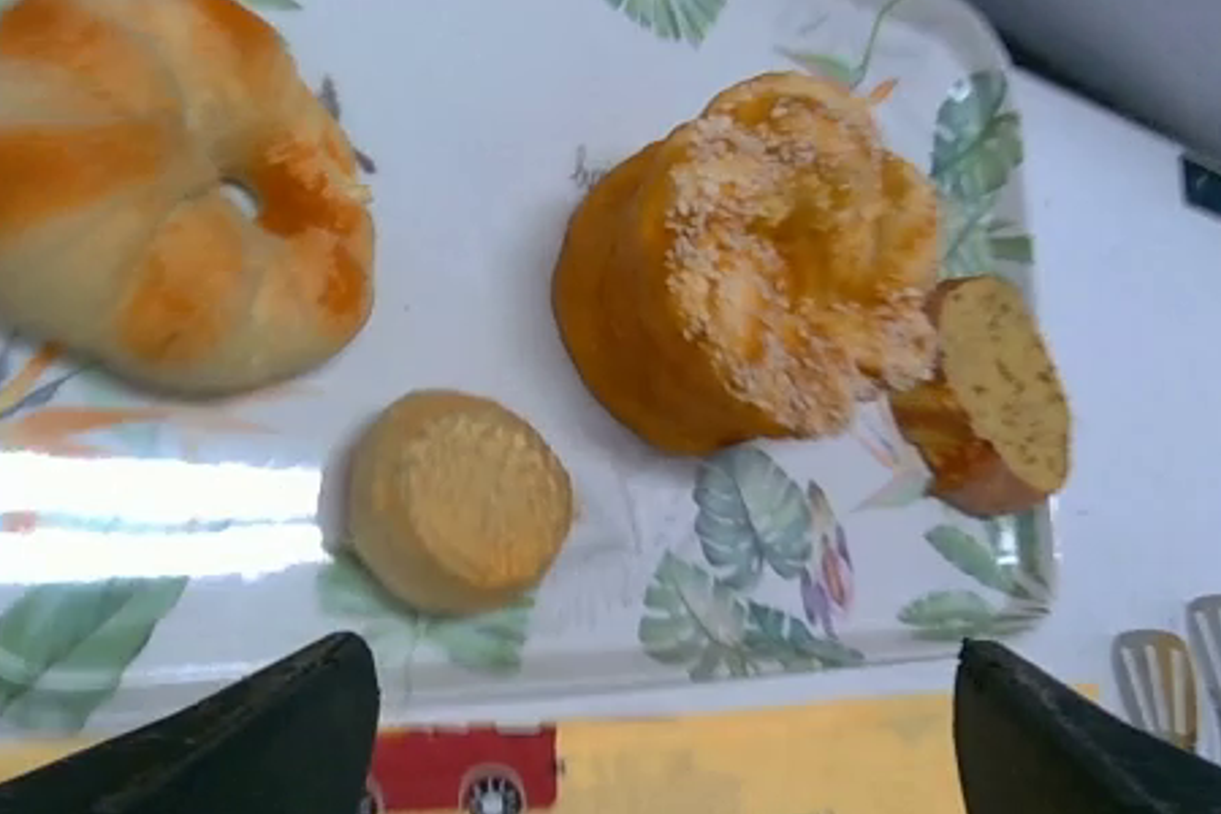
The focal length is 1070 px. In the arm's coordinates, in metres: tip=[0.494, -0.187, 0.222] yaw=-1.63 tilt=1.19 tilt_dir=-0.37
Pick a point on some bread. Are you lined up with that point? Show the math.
Bread: at (82, 139)
Spot straight below the gripper: (267, 710)
Offset right in the image: about -0.068 m
Offset up in the image: about 0.127 m
Image right, in the arm's axes = (cos(yaw), sin(yaw)) = (cos(-1.63), sin(-1.63)) = (-0.059, -0.998)
Image up, in the arm's axes = (-sin(yaw), cos(yaw)) = (0.998, -0.059)
Move = offset right * image right + offset up * image up = -0.068 * (-0.059, -0.998) + 0.127 * (0.998, -0.059) = (0.131, 0.060) m
Goal = tip + move = (0.494, -0.187) + (0.131, 0.060) = (0.625, -0.127) m
Length of the move = sqrt(0.131^2 + 0.060^2) = 0.144 m
Lined up (within 0.02 m)? 0.144 >= 0.02, so no
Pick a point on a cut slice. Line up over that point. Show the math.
Cut slice: at (986, 421)
Spot straight below the gripper: (267, 710)
Offset right in the image: about 0.277 m
Offset up in the image: about 0.130 m
Image right, in the arm's axes = (cos(yaw), sin(yaw)) = (cos(-1.63), sin(-1.63)) = (-0.059, -0.998)
Image up, in the arm's axes = (-sin(yaw), cos(yaw)) = (0.998, -0.059)
Move = offset right * image right + offset up * image up = 0.277 * (-0.059, -0.998) + 0.130 * (0.998, -0.059) = (0.113, -0.284) m
Goal = tip + move = (0.494, -0.187) + (0.113, -0.284) = (0.607, -0.471) m
Length of the move = sqrt(0.113^2 + (-0.284)^2) = 0.306 m
Lined up already (within 0.02 m)? 0.306 >= 0.02, so no
